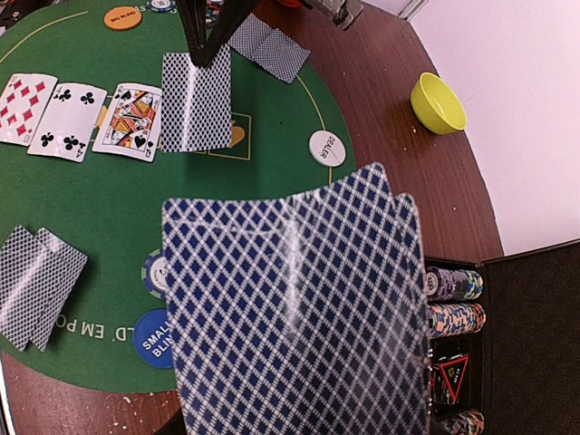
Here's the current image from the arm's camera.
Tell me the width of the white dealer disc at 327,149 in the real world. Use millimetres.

Roughly 47 mm.

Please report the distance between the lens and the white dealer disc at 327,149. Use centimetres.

Estimated at 34.9 cm.

